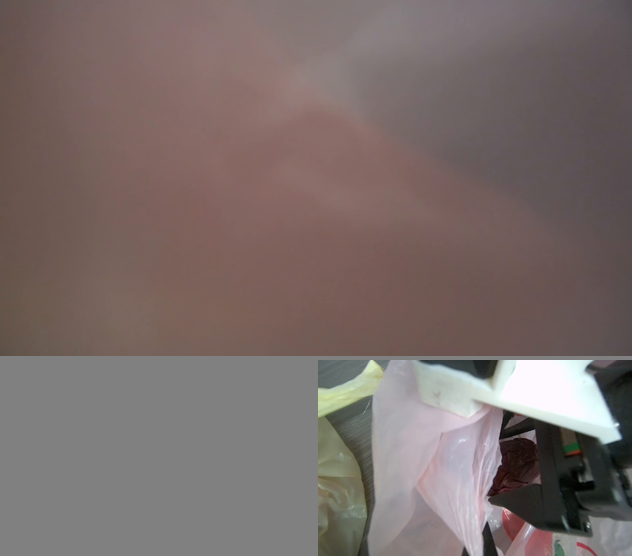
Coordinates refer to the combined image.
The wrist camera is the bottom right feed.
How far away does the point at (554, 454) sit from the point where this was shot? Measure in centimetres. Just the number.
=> 6.5
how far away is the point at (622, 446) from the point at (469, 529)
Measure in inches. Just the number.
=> 3.2
